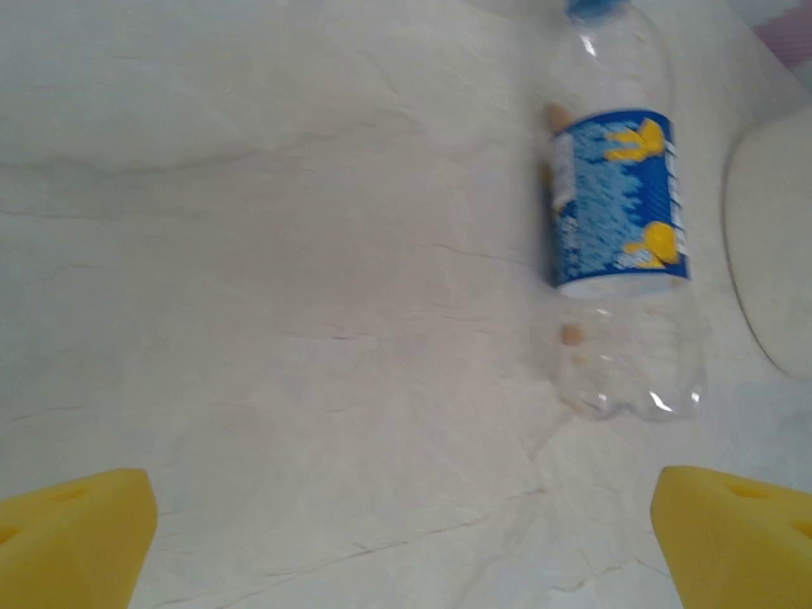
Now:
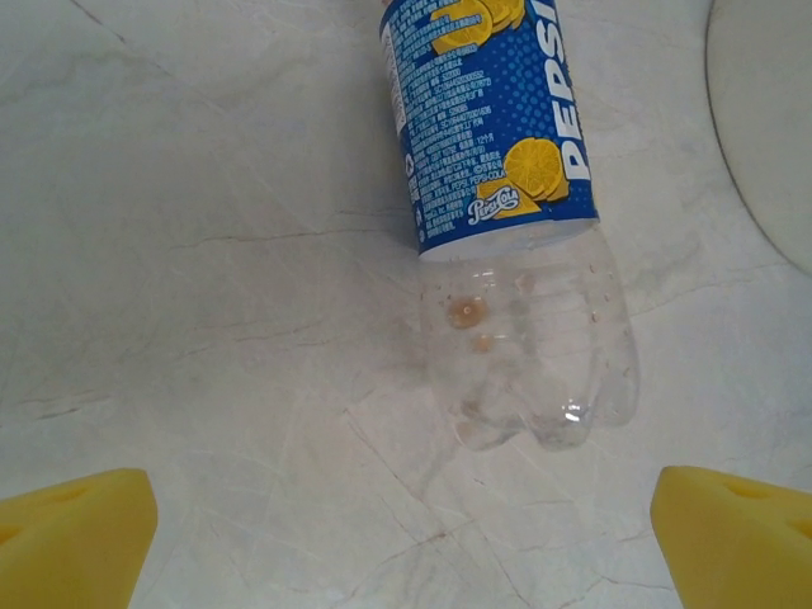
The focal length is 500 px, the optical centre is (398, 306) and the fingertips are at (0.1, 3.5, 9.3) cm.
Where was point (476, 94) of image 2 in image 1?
[632, 190]
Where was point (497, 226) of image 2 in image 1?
[634, 272]
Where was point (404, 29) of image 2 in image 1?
[585, 141]
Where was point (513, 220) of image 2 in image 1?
[645, 270]
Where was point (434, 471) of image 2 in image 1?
[542, 442]
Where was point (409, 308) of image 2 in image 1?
[538, 323]
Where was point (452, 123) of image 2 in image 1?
[612, 204]
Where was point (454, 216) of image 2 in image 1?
[605, 261]
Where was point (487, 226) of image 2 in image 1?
[628, 271]
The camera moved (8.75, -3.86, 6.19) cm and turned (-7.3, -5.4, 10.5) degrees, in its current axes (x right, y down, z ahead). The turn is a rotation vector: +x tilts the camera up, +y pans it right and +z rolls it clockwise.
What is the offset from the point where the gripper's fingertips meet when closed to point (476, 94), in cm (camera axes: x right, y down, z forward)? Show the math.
Match in image 1: (632, 190)
Lens distortion: small
With the camera's turn undone = (632, 190) rotated by (7.3, 5.4, -10.5) degrees = (670, 63)
Disparity in x = 670 - 476 = 194 px
Pixels from centre = 670 - 398 = 272 px
Depth = (focal length · move right - pixels from centre · move ahead) / disparity = (500 · 8.75 - 272 · 6.19) / 194 = (4375 - 1683.68) / 194 = 2691.32 / 194 = 13.9 cm
Right of the camera = (x - centre x) · depth / focal length = (476 - 398) · 13.9 / 500 = 2.2 cm
Down from the camera = (y - centre y) · depth / focal length = (94 - 306) · 13.9 / 500 = -5.9 cm
From the fingertips = (right, down, depth) - fingertips = (2.2, -5.9, 13.9) - (0.1, 3.5, 9.3) = (2.1, -9.4, 4.6) cm
Between the fingers? no
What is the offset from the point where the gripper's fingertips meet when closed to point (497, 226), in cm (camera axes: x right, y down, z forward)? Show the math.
Match in image 1: (634, 272)
Lens distortion: small
With the camera's turn undone = (634, 272) rotated by (7.3, 5.4, -10.5) degrees = (683, 153)
Disparity in x = 683 - 497 = 186 px
Pixels from centre = 683 - 398 = 285 px
Depth = (focal length · move right - pixels from centre · move ahead) / disparity = (500 · 8.75 - 285 · 6.19) / 186 = (4375 - 1764.15) / 186 = 2610.85 / 186 = 14.0 cm
Right of the camera = (x - centre x) · depth / focal length = (497 - 398) · 14.0 / 500 = 2.8 cm
Down from the camera = (y - centre y) · depth / focal length = (226 - 306) · 14.0 / 500 = -2.2 cm
From the fingertips = (right, down, depth) - fingertips = (2.8, -2.2, 14.0) - (0.1, 3.5, 9.3) = (2.7, -5.7, 4.7) cm
Between the fingers? no
